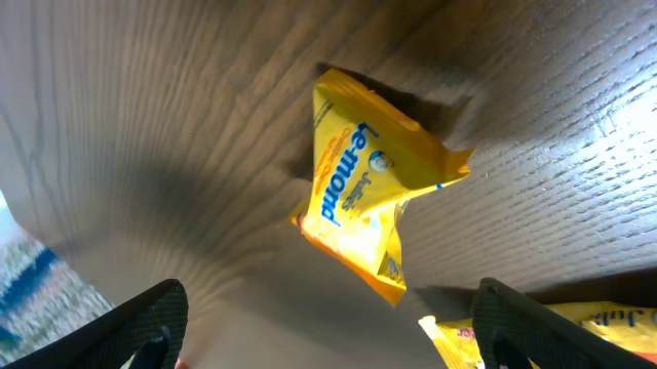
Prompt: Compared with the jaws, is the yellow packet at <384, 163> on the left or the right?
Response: Right

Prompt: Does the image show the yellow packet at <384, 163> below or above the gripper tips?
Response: Above

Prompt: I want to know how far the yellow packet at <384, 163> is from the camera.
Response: Around 10.9 centimetres

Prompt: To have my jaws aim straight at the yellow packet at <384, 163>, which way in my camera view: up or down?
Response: Up

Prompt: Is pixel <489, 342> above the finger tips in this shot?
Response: No

